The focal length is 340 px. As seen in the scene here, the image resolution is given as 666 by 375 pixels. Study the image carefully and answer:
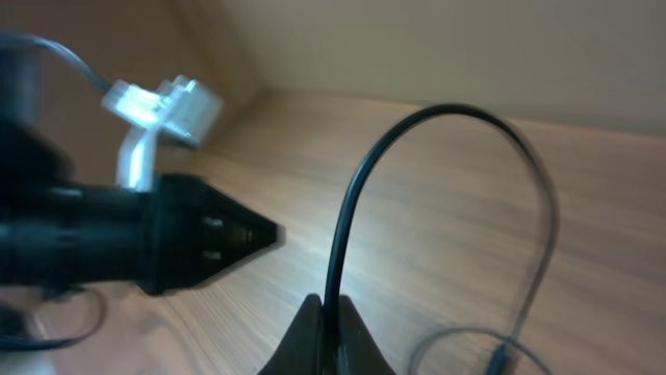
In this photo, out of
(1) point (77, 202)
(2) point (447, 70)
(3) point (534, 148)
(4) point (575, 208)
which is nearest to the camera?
(1) point (77, 202)

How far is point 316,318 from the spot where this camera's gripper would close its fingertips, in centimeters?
1.9

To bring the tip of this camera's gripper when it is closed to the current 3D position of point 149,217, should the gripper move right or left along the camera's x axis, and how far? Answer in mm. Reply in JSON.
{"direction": "left", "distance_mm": 99}

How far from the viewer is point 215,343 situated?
0.51 meters

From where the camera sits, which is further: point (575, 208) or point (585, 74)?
point (585, 74)

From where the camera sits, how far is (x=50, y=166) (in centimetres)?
17.6

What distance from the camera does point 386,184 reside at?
598mm

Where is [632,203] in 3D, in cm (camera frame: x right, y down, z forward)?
(38.8, 2.2, 42.9)

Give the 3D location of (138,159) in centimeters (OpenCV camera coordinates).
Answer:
(-11.9, -1.7, 21.0)

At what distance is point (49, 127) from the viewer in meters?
0.68

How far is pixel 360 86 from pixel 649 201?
0.55 metres

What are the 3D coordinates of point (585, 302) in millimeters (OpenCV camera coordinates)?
(289, 131, 378)

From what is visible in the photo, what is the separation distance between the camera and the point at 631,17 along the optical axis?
40.3 centimetres

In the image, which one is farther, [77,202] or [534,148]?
[534,148]

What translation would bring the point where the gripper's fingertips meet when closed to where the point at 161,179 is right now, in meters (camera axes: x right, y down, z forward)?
(-0.088, -0.038, 0.083)

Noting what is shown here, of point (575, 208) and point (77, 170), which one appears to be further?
point (77, 170)

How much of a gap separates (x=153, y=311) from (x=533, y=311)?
0.59 metres

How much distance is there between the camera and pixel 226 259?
0.706ft

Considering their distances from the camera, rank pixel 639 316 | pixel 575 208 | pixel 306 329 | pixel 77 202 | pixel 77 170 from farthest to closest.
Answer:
pixel 77 170 > pixel 575 208 > pixel 639 316 > pixel 77 202 > pixel 306 329

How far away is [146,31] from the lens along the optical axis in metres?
0.74

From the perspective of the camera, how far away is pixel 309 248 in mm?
566

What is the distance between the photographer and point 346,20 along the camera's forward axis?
0.66m

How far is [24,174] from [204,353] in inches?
17.04

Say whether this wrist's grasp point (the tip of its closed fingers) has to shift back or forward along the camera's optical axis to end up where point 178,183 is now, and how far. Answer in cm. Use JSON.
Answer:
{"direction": "forward", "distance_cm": 8.7}

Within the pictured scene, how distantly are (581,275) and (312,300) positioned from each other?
44.1 centimetres

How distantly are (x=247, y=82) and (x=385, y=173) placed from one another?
554mm

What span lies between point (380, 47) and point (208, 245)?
0.58 m
